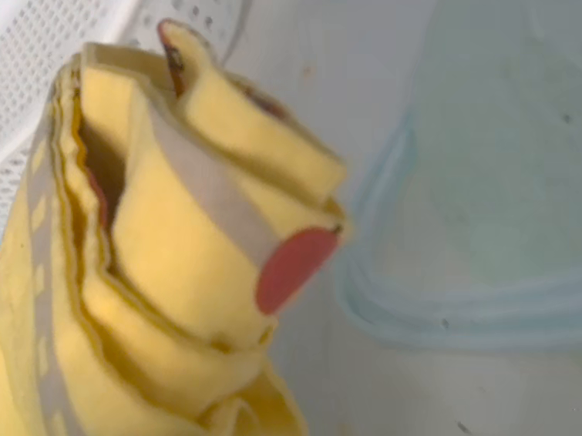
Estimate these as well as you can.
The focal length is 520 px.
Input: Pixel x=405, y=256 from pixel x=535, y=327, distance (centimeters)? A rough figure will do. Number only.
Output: 4
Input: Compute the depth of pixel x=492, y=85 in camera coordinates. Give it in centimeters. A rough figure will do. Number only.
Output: 20
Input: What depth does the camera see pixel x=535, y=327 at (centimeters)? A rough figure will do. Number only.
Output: 19
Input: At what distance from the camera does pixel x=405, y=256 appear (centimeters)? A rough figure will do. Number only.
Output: 21
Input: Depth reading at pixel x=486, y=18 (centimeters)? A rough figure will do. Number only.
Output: 20
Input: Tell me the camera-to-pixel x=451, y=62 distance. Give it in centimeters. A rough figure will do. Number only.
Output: 21
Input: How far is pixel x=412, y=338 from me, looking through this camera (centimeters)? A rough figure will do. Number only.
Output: 20
